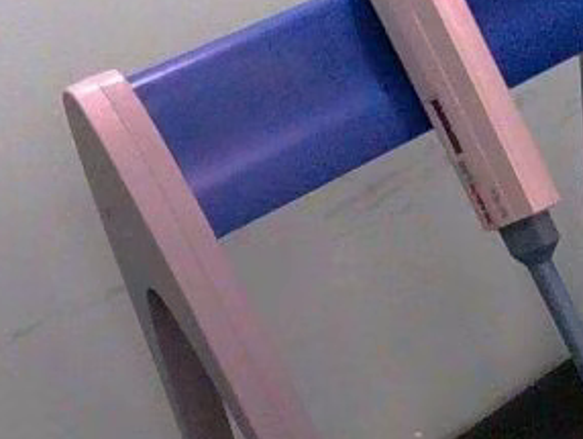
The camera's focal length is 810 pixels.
How far from the camera would you say the point at (119, 425) is? In cm, please.
38.2 centimeters.
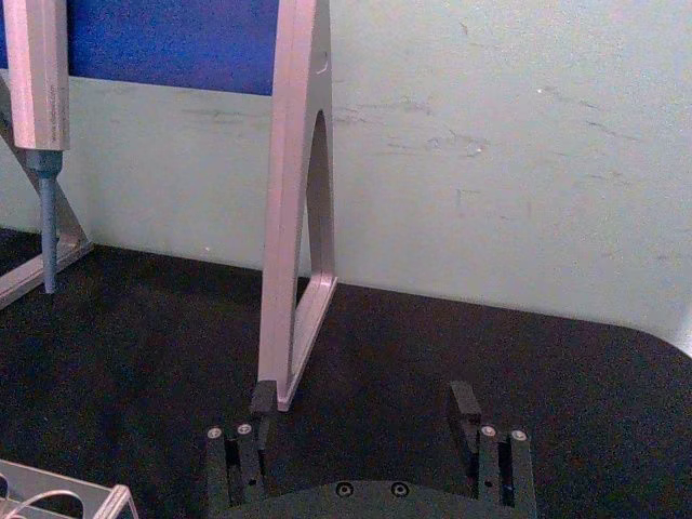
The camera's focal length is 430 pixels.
How far from the camera would you say the point at (190, 464) is? In cm, please.
26.6 centimeters.
